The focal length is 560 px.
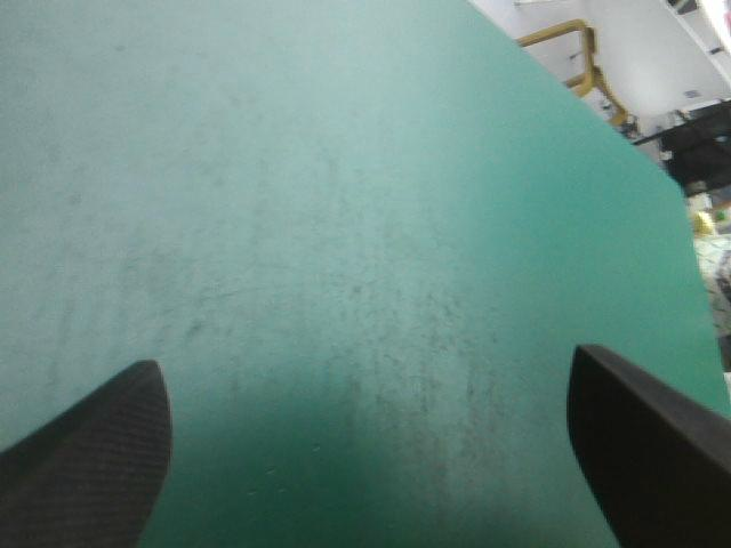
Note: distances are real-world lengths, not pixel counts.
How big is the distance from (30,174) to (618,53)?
239.2 centimetres

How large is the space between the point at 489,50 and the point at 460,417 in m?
0.380

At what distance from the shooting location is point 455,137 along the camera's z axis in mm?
490

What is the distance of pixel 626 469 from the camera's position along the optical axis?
9.7 cm

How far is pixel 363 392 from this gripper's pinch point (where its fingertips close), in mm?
220

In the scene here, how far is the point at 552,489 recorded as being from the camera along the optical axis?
0.441m

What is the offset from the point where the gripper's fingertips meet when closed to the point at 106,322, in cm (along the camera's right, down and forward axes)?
(-11.0, 0.1, 12.2)

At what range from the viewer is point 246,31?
0.347 meters

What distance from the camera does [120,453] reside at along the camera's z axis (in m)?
0.098

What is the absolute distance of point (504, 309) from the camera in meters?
0.466

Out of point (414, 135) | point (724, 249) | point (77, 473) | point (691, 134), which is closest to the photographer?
point (77, 473)

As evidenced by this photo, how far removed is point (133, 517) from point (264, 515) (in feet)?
0.596

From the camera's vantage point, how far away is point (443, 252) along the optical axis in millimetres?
429

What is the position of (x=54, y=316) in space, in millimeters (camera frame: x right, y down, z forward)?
(-123, 29, 229)

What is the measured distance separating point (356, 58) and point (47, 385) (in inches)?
11.87

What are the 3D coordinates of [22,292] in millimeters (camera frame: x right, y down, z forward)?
(-132, 18, 223)

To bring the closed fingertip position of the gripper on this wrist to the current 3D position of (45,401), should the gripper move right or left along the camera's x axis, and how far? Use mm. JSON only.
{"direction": "left", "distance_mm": 122}

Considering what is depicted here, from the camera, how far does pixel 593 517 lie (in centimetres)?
47.0

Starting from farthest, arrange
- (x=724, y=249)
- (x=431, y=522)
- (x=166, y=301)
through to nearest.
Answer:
(x=724, y=249), (x=431, y=522), (x=166, y=301)

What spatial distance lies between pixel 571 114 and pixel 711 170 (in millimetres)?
4732

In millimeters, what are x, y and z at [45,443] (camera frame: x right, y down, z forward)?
(-47, 29, 85)

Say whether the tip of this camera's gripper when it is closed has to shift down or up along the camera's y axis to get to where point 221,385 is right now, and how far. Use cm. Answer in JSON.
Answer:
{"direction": "down", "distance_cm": 3.5}

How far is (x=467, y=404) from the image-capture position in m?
0.398

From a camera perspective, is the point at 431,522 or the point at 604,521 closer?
the point at 431,522

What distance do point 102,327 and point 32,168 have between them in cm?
7.3

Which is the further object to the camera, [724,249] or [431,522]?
[724,249]

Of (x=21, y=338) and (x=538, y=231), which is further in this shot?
(x=538, y=231)
